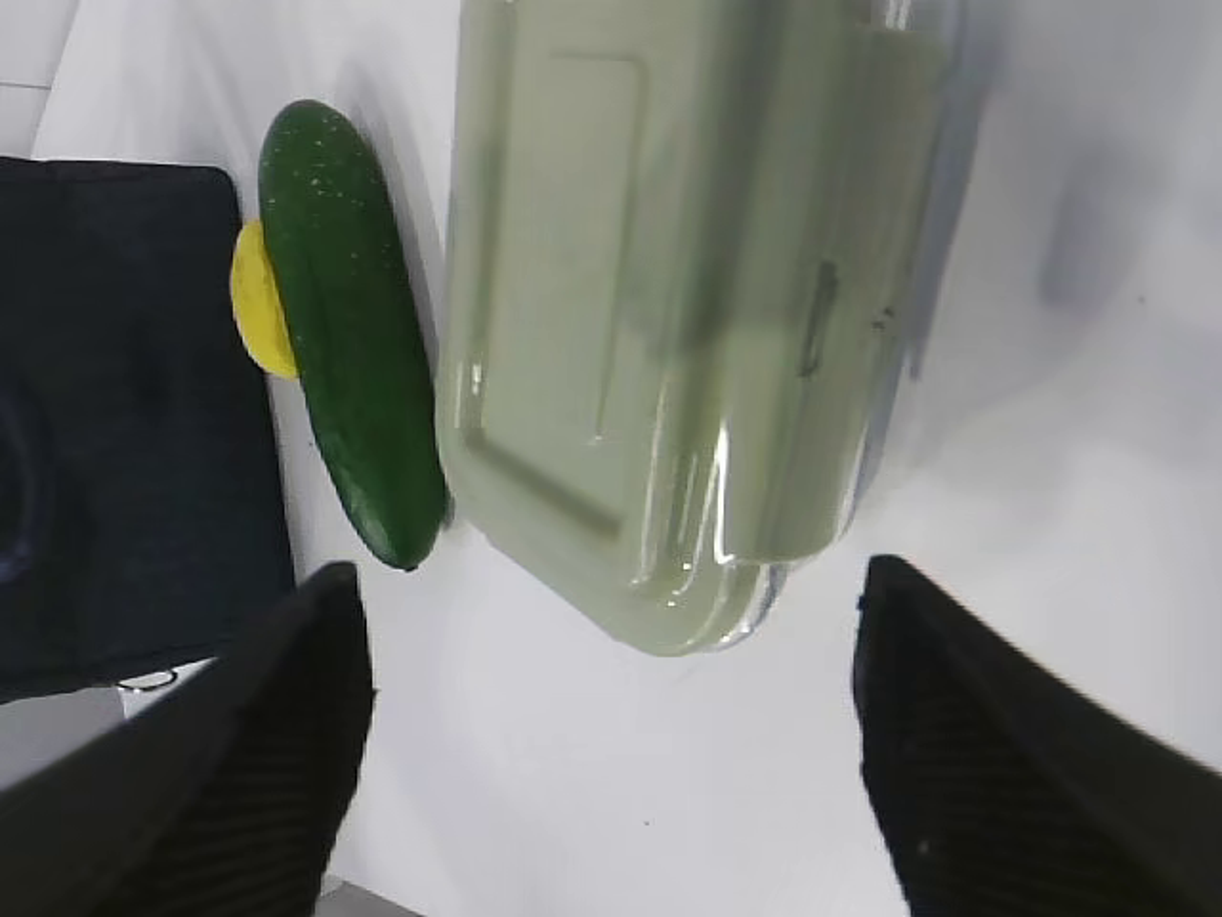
Input: What is the distance between the camera and the cucumber at (348, 352)? Roughly is fine.
Output: 32 cm
Input: For the cucumber at (348, 352), is its width over 2 cm? Return a boolean.
Output: True
Input: What's the camera's distance to the lunch box at (669, 308)? Roughly is fine.
Output: 16 cm
Input: So how long's the cucumber at (348, 352)? Roughly is fine.
Output: 17 cm
